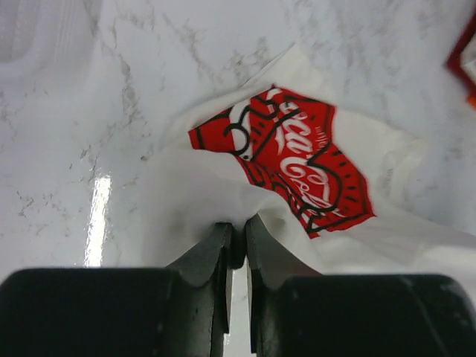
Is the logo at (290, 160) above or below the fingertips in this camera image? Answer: above
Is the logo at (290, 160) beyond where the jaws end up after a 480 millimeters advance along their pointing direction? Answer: nope
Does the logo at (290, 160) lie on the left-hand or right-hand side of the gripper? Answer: right
